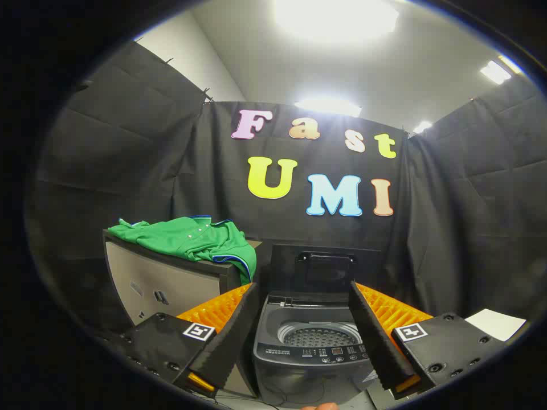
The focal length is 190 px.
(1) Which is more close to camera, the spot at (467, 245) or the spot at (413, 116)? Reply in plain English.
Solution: Looks like the spot at (467, 245).
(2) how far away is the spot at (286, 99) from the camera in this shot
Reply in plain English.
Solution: Roughly 2521 millimetres from the viewpoint.
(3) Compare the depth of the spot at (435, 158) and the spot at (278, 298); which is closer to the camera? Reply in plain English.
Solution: Closer: the spot at (278, 298)
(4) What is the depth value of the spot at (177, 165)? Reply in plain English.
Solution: It's about 1144 millimetres away.
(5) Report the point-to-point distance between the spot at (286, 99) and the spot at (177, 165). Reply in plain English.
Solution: roughly 2267 millimetres
